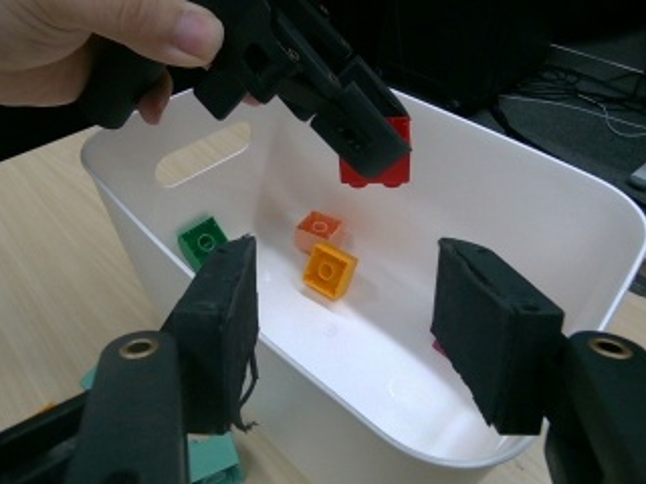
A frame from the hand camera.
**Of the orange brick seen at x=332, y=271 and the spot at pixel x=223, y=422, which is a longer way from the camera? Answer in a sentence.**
Of the orange brick seen at x=332, y=271 and the spot at pixel x=223, y=422, the one sitting further away is the orange brick seen at x=332, y=271.

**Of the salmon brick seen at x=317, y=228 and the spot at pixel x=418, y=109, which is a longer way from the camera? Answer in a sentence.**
Of the salmon brick seen at x=317, y=228 and the spot at pixel x=418, y=109, the one sitting further away is the salmon brick seen at x=317, y=228.

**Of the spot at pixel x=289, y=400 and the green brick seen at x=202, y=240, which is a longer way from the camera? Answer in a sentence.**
Of the spot at pixel x=289, y=400 and the green brick seen at x=202, y=240, the one sitting further away is the green brick seen at x=202, y=240.

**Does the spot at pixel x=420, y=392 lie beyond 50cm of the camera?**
no

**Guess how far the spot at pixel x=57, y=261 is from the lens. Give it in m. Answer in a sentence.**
Along the camera's viewing axis, the spot at pixel x=57, y=261 is 0.369m out.

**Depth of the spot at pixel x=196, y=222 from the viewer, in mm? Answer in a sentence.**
The camera sees the spot at pixel x=196, y=222 at a depth of 337mm.

